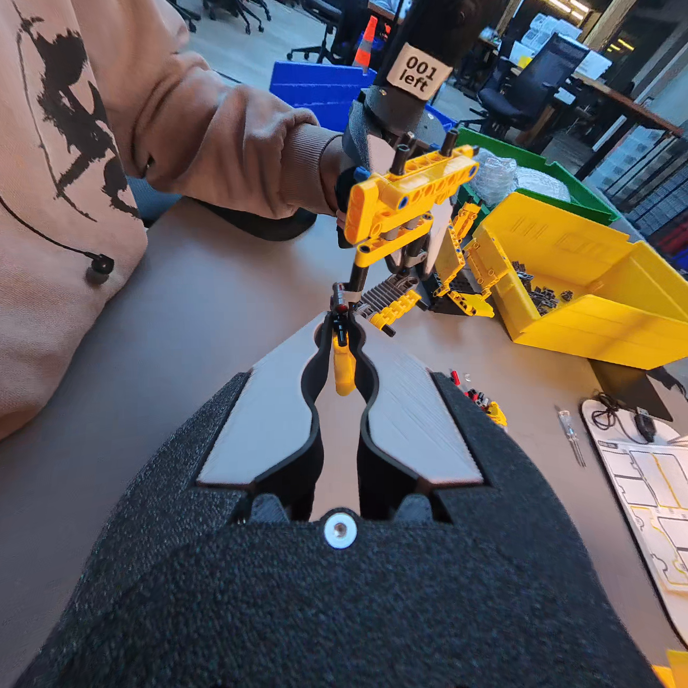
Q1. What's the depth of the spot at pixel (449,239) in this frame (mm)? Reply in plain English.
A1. 324 millimeters.

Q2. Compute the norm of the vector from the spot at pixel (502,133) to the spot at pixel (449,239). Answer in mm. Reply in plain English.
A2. Estimated: 4378 millimeters.

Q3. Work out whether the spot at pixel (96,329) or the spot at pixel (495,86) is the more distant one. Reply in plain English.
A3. The spot at pixel (495,86) lies farther out.

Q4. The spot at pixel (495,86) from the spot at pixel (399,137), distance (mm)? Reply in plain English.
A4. roughly 4421 millimeters

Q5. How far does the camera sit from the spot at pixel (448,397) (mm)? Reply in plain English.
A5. I'd estimate 86 millimeters.

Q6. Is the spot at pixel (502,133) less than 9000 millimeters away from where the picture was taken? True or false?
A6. True.

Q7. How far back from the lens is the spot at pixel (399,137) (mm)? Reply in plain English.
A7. That's 212 millimeters.

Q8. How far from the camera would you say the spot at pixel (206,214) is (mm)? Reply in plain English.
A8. 331 millimeters, roughly.

